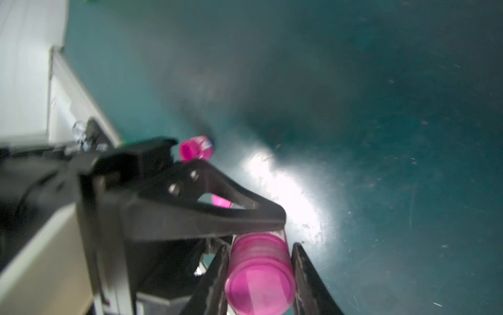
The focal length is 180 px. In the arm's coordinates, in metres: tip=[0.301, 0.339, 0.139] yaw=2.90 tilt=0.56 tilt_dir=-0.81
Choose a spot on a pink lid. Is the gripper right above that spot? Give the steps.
Pink lid: pixel (259, 281)
Going straight down, the gripper lands at: (257, 254)
Error right in the image ~ 0.009 m
Error up in the image ~ 0.002 m
Image right, in the arm's axes = (cos(yaw), sin(yaw)) = (cos(2.90), sin(2.90)) = (-0.971, 0.239)
Image up, in the arm's axes = (-sin(yaw), cos(yaw)) = (-0.239, -0.971)
Move = error right * image right + error up * image up = 0.009 * (-0.971, 0.239) + 0.002 * (-0.239, -0.971) = (-0.009, 0.000) m
Target = tip + move = (0.301, 0.339) + (-0.009, 0.000) = (0.292, 0.339) m
Distance to move = sqrt((-0.009)**2 + 0.000**2) = 0.009 m
Lined up (within 0.02 m)? 0.009 < 0.02, so yes
